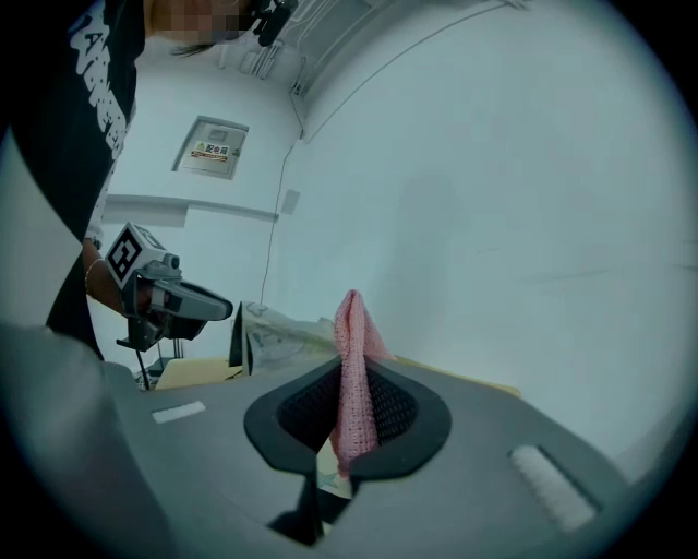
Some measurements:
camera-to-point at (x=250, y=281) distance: 108.5 cm
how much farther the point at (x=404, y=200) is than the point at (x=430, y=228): 6.8 cm
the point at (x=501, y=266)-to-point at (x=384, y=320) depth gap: 24.6 cm
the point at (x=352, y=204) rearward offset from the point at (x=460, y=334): 33.1 cm
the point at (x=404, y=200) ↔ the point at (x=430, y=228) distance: 13.8 cm
